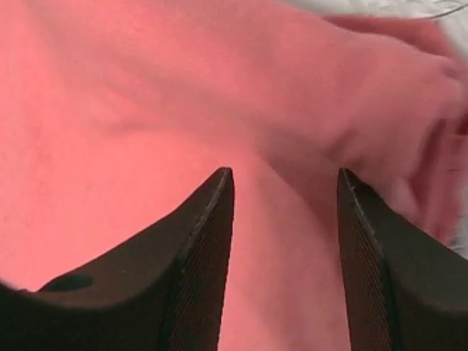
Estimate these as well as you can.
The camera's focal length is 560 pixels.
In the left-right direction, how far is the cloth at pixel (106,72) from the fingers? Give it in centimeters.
left by 6.6 cm

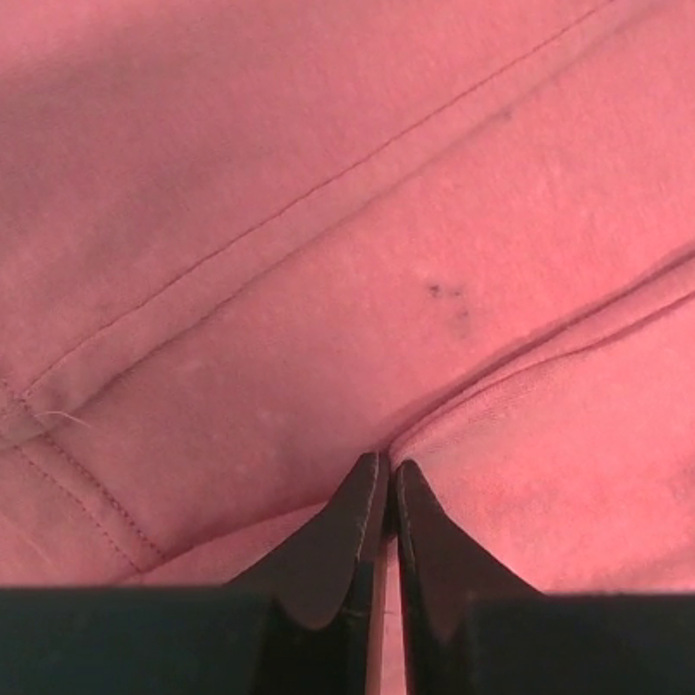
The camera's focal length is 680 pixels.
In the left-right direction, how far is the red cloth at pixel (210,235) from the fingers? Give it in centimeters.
left by 3.5 cm

